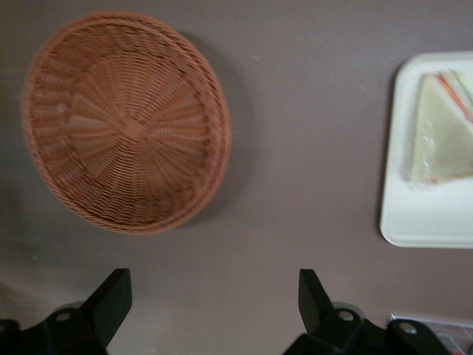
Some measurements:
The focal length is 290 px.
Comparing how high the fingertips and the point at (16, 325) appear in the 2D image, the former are higher.
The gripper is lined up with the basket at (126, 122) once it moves 0.15 m left and 0.09 m up.
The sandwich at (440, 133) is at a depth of 0.39 m.
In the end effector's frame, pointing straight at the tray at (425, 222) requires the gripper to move down.
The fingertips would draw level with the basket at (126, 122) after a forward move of 0.28 m.
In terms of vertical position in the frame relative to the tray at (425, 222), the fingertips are further down.
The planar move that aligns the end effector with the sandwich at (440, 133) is 0.29 m right and 0.08 m up.
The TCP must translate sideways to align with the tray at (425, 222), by 0.29 m right.
